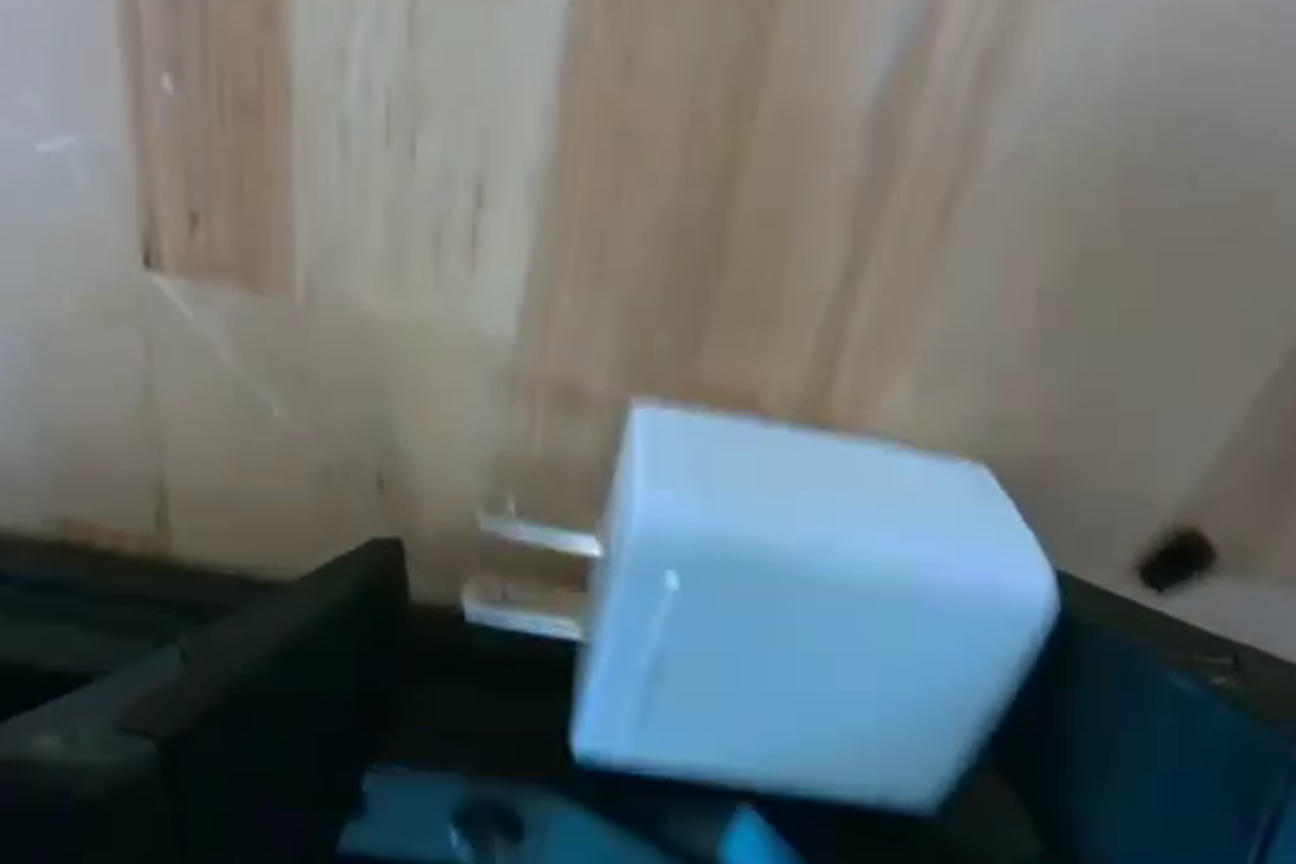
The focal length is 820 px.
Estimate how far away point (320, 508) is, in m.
0.106
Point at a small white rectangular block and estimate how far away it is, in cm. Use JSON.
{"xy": [827, 586], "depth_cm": 7.7}
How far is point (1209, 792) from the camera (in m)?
0.065
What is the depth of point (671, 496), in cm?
7.7
